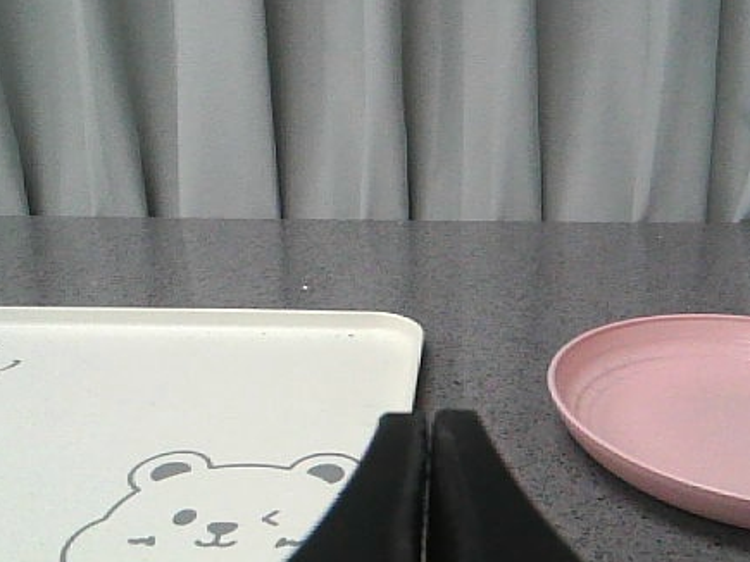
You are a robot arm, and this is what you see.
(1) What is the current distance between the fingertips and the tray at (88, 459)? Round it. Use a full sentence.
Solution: The distance separating the tray at (88, 459) from the fingertips is 32 centimetres.
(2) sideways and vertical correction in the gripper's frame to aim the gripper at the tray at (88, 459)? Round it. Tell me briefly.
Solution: It's 15 centimetres to the left and 15 centimetres down.
